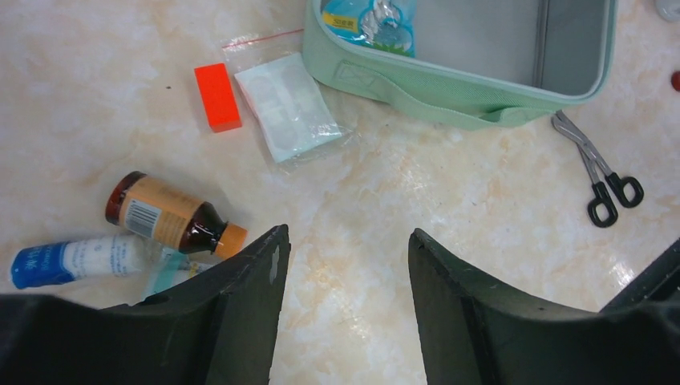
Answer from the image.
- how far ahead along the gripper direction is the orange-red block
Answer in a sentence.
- The orange-red block lies ahead of the gripper tips, along the gripper axis, by 15.6 centimeters.
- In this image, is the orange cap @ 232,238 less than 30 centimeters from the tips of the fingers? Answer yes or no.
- Yes.
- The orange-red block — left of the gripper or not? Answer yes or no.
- Yes.
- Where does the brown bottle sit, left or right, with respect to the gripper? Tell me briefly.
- The brown bottle is positioned to the gripper's left.
